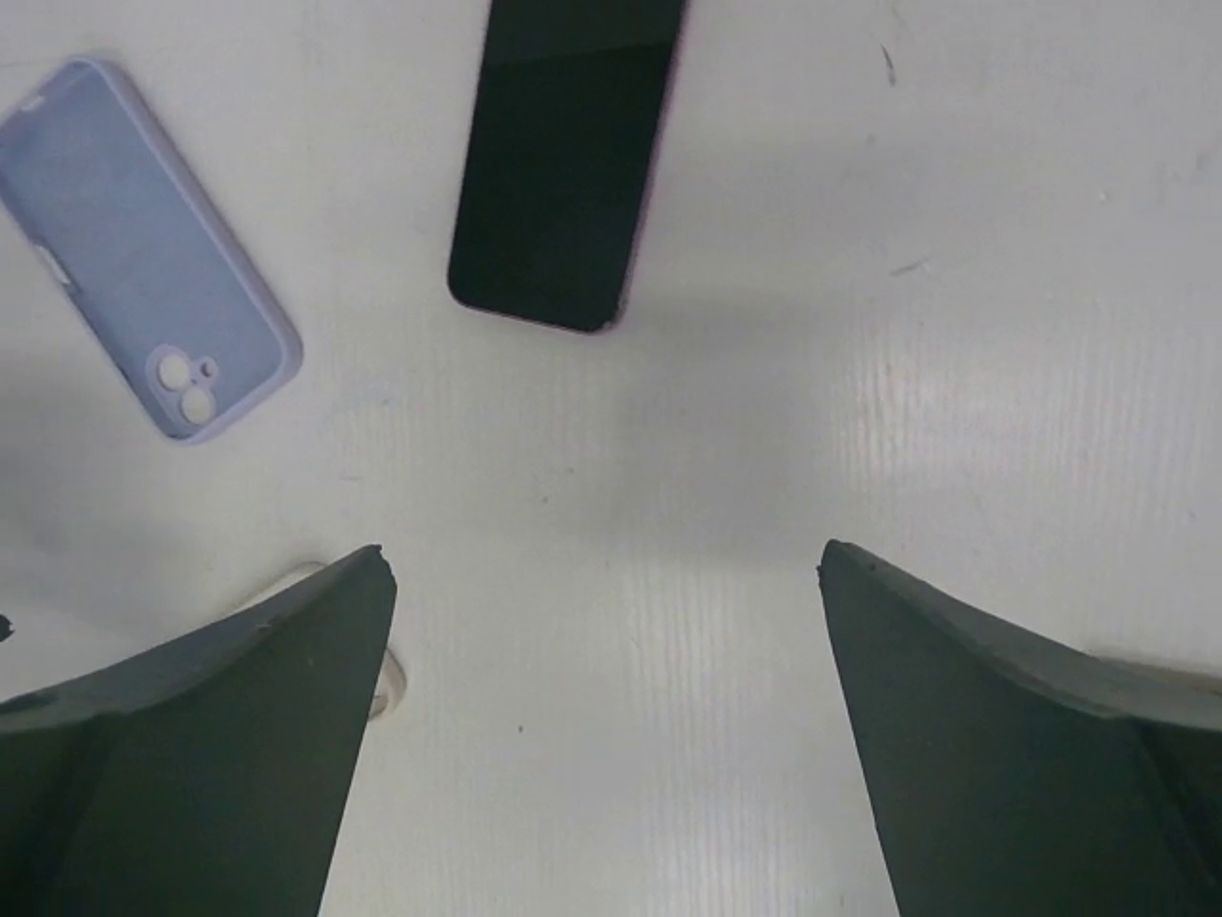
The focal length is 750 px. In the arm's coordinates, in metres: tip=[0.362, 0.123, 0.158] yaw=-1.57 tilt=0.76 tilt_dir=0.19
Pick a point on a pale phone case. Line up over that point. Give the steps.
Pale phone case: at (100, 190)
Going straight down, the gripper lands at: (675, 464)
Gap right in the picture ~ -0.242 m
Gap up in the picture ~ 0.112 m
Picture right, in the arm's axes = (cos(yaw), sin(yaw)) = (cos(-1.57), sin(-1.57)) = (0.001, -1.000)
Picture up, in the arm's axes = (-sin(yaw), cos(yaw)) = (1.000, 0.001)
Move = gap right * picture right + gap up * picture up = -0.242 * (0.001, -1.000) + 0.112 * (1.000, 0.001) = (0.112, 0.242) m
Goal = tip + move = (0.362, 0.123) + (0.112, 0.242) = (0.474, 0.365) m
Distance to move = sqrt(0.112**2 + 0.242**2) = 0.267 m
Lined up before moving (within 0.02 m)? 0.267 >= 0.02, so no
